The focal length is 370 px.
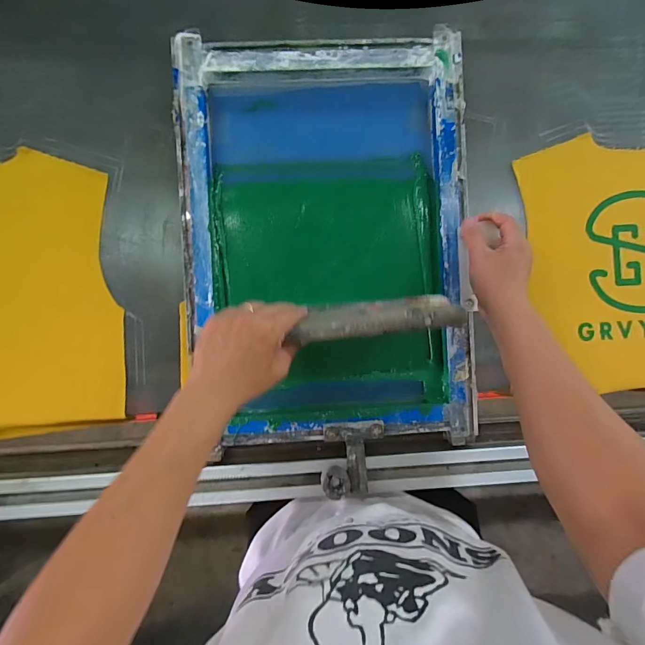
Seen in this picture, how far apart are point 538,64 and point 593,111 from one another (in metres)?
0.112

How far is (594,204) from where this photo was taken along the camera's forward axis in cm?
56.6

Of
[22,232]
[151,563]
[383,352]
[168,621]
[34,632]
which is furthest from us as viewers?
[168,621]

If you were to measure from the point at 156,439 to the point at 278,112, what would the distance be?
1.563ft

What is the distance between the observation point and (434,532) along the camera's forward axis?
15.12 inches

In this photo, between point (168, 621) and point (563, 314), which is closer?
point (563, 314)

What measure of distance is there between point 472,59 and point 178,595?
1.748 metres

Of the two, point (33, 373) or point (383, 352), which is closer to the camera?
point (383, 352)

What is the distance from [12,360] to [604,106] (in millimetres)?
1150

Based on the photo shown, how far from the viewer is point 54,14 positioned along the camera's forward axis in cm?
55.6

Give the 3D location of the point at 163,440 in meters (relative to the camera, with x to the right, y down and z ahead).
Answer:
(-0.137, 0.102, 0.323)

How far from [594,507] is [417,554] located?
0.152 m

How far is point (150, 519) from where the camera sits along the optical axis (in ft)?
1.009

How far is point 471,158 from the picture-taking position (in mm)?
573

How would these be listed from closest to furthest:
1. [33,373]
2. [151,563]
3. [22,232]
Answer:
1. [151,563]
2. [22,232]
3. [33,373]

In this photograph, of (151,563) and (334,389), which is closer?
(151,563)

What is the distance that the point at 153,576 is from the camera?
31.0cm

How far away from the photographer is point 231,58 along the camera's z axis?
19.79 inches

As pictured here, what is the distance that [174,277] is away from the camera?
1.814ft

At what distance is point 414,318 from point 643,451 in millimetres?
223

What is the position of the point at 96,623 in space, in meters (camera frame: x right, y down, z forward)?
(-0.167, 0.223, 0.277)

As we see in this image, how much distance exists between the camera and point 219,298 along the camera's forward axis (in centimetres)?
52.6

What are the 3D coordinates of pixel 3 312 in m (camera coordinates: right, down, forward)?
(-0.624, -0.019, 0.731)
